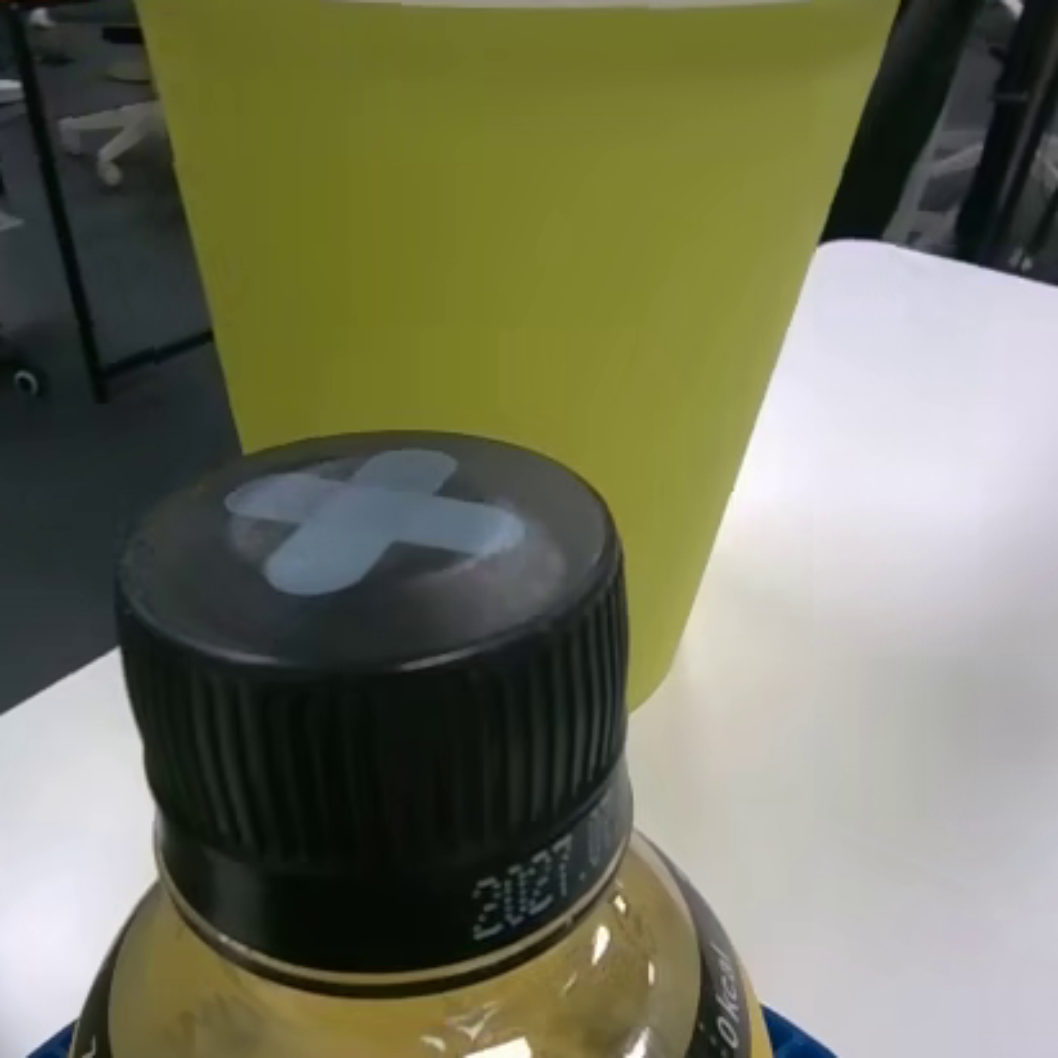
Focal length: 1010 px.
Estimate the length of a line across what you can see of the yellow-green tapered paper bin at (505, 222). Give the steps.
Real size ≈ 17.5 cm
Edges: (155, 85), (785, 324)
Size in the image = √((785 − 155)² + (324 − 85)²) = 674 px
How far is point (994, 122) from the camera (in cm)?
124.4
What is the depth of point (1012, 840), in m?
0.326
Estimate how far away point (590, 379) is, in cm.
25.0
